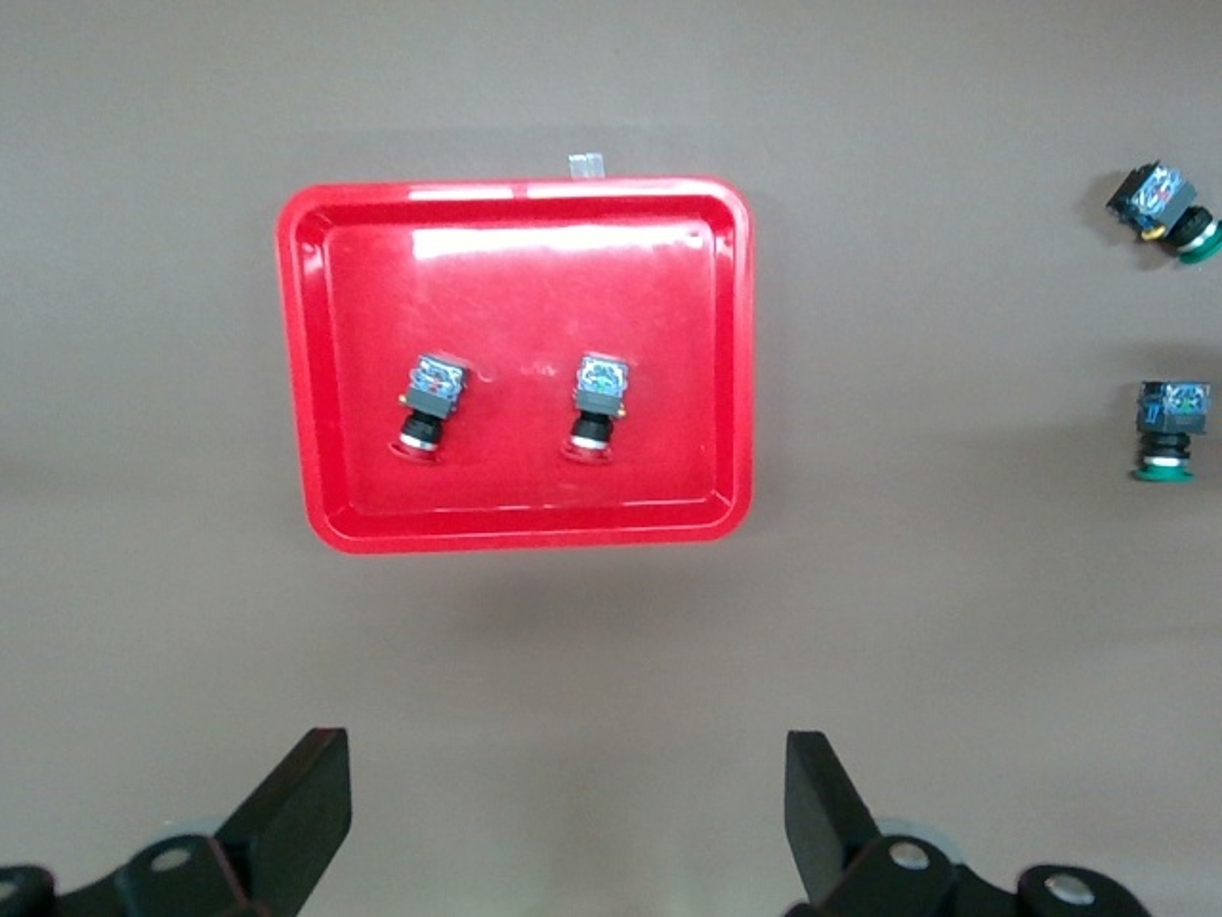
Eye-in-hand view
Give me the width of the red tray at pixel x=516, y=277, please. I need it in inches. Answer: I'd estimate 13.0 inches.
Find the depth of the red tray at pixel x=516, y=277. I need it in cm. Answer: The depth is 54.4 centimeters.
